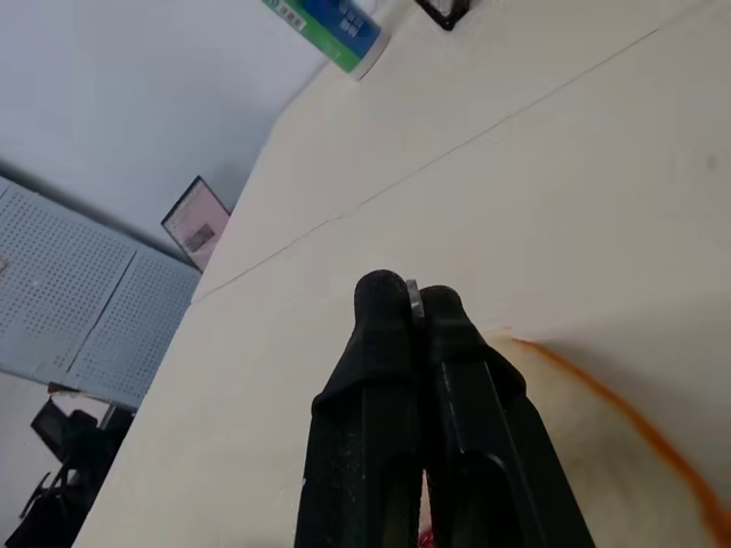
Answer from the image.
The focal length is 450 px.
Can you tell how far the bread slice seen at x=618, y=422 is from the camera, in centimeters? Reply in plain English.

Roughly 11 cm.

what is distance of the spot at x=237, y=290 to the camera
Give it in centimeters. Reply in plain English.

I'd say 51 cm.

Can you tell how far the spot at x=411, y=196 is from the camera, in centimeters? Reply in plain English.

The spot at x=411, y=196 sits about 28 cm away.

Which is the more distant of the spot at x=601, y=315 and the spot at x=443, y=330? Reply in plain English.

It's the spot at x=601, y=315.

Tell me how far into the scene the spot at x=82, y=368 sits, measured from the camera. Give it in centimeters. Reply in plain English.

130 cm or so.

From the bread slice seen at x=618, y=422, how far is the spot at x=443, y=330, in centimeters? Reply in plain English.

They're about 7 cm apart.

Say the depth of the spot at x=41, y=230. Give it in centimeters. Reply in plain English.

About 129 cm.

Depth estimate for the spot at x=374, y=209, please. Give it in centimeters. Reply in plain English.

The camera is 32 cm from the spot at x=374, y=209.

